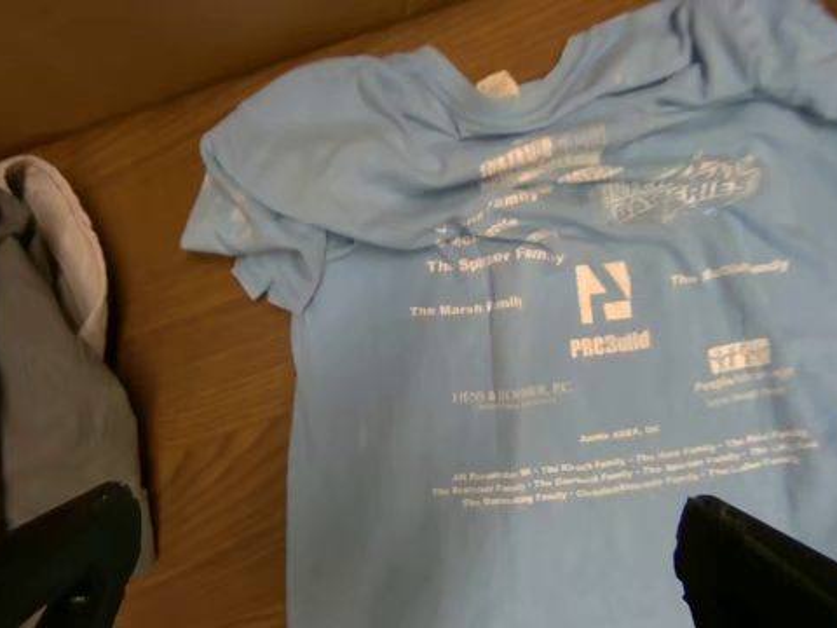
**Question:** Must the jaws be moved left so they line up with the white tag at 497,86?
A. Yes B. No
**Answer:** B.

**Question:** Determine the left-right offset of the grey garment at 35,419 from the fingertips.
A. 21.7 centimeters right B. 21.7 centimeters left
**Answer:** B.

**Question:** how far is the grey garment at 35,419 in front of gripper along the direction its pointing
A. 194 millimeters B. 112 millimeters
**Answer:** A.

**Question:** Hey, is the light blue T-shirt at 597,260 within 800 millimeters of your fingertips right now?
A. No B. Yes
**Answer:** B.

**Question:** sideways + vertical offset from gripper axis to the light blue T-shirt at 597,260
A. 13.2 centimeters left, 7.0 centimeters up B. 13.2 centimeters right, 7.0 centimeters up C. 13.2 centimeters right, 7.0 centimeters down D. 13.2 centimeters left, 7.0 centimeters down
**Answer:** C.

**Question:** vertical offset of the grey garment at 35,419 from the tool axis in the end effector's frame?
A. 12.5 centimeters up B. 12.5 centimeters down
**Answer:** B.

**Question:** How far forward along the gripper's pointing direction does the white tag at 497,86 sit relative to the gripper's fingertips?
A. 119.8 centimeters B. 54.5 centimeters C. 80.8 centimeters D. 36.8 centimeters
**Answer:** D.

